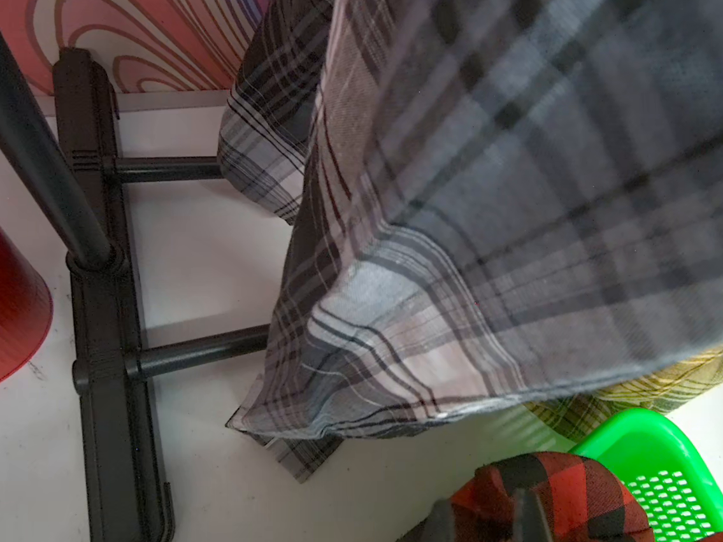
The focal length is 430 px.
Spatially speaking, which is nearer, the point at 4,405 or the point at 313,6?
the point at 313,6

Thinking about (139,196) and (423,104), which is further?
(139,196)

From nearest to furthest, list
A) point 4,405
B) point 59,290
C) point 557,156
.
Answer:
point 557,156, point 4,405, point 59,290

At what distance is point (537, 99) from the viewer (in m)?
0.060

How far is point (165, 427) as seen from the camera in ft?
1.144

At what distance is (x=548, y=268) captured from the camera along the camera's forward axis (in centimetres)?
7.6

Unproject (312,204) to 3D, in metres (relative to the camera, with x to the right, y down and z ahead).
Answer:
(-0.016, -0.023, 0.166)

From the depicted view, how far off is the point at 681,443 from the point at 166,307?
0.447 metres

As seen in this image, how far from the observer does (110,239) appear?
0.362m

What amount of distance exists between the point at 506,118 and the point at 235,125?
30.4cm

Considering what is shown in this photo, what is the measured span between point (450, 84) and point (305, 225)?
0.377ft

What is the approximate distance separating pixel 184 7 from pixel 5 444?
1.167 ft

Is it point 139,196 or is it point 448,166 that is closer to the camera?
point 448,166

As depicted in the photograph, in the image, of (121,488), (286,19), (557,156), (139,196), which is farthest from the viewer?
(139,196)

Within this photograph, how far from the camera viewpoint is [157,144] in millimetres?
456

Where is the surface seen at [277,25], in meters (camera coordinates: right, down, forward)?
(-0.041, -0.122, 0.249)

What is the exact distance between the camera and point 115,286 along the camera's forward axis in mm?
354

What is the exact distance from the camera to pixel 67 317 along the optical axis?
0.372 metres

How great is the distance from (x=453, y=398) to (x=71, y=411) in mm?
316

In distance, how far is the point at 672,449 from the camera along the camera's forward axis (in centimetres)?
32.3

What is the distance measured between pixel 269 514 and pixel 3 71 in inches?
11.06

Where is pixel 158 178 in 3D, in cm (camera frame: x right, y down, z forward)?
(-16.2, -7.2, 41.1)

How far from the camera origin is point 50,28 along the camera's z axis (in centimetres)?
42.8
